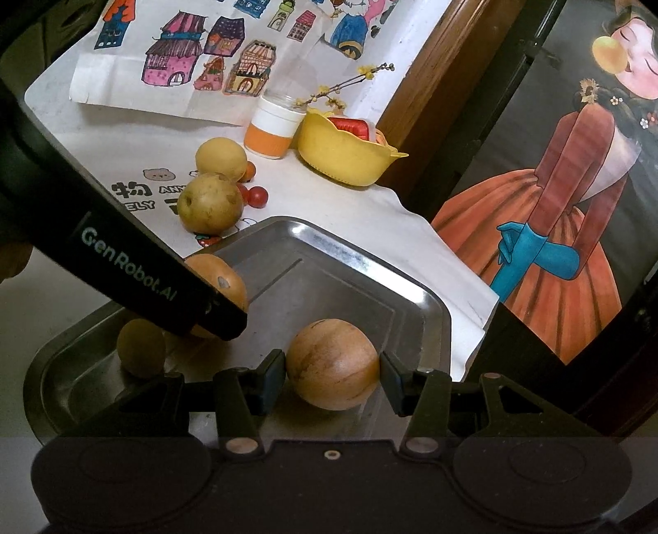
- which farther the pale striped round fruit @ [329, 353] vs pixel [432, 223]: Pixel [432, 223].
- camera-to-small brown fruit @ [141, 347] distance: 13 cm.
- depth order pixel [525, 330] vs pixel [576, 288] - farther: Pixel [525, 330].
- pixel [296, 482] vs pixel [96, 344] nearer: Pixel [296, 482].
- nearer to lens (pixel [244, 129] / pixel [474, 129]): Pixel [244, 129].
